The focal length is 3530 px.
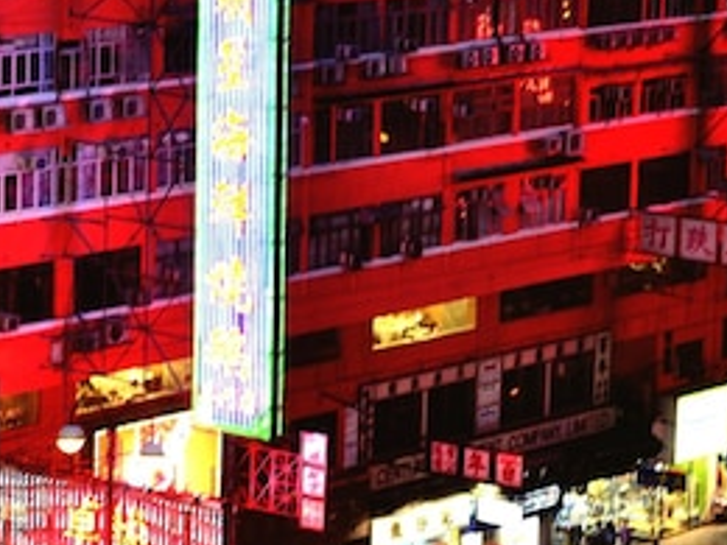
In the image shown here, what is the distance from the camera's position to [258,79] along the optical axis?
76.2m

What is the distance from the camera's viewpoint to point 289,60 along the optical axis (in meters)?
76.3

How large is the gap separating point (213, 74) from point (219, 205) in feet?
9.39

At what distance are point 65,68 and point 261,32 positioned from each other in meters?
5.51

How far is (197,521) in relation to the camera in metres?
74.8

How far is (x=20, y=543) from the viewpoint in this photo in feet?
252

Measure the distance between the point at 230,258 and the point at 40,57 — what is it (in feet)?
20.8

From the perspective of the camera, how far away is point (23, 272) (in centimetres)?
7901

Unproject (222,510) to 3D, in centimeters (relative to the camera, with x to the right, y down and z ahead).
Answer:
(-299, 503, 7472)

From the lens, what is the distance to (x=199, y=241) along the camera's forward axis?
77.5 m

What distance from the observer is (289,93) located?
251 ft

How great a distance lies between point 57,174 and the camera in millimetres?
79528

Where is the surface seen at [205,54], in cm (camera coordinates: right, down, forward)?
(-343, -473, 7690)

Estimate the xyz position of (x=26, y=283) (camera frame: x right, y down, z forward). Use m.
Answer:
(-7.55, 0.25, 79.13)

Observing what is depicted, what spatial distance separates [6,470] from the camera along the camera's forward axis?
7668 centimetres
